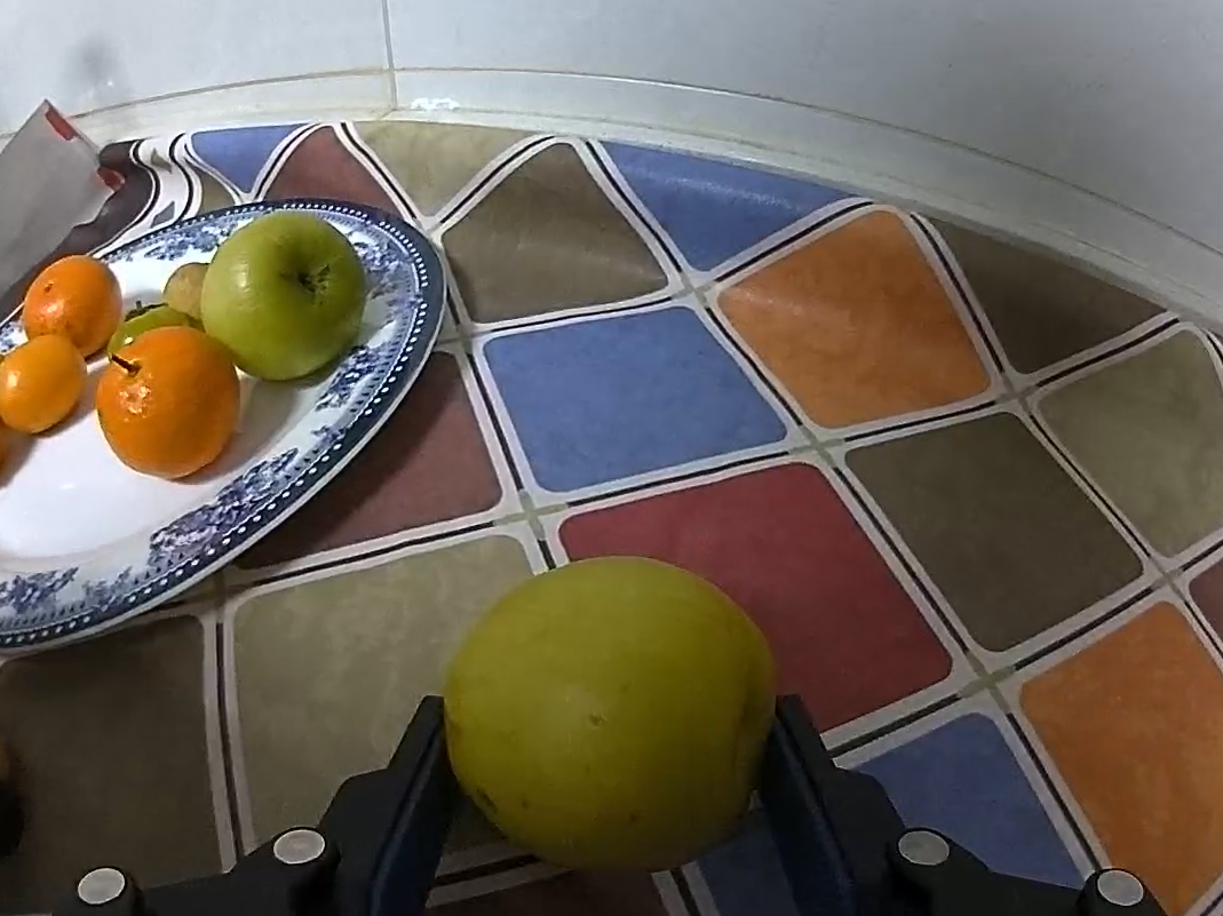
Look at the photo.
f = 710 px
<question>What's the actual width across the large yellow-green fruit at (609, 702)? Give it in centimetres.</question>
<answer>4.6 centimetres.</answer>
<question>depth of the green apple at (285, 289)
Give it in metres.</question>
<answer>0.166 metres.</answer>
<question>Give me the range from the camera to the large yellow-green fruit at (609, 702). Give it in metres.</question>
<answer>0.085 metres.</answer>
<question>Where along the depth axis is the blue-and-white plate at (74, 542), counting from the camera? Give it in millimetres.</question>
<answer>151 millimetres.</answer>
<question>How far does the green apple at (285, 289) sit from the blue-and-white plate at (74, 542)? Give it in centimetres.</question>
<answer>9.0 centimetres.</answer>
